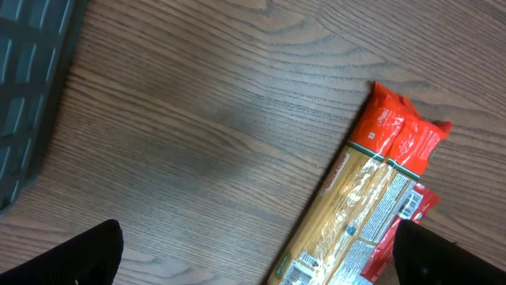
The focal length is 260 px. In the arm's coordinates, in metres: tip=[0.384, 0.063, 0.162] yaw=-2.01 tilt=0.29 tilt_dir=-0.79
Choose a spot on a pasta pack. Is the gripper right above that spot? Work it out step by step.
Pasta pack: at (383, 157)
Spot straight below the gripper: (236, 145)
Offset right in the image ~ 0.141 m
Offset up in the image ~ -0.008 m
Image right, in the arm's axes = (cos(yaw), sin(yaw)) = (cos(-2.01), sin(-2.01)) = (-0.425, -0.905)
Image up, in the arm's axes = (-sin(yaw), cos(yaw)) = (0.905, -0.425)
Move = offset right * image right + offset up * image up = 0.141 * (-0.425, -0.905) + (-0.008) * (0.905, -0.425) = (-0.067, -0.124) m
Target = tip + move = (0.384, 0.063) + (-0.067, -0.124) = (0.317, -0.061) m
Distance to move = sqrt((-0.067)**2 + (-0.124)**2) = 0.141 m
Lined up (within 0.02 m)? 0.141 >= 0.02, so no
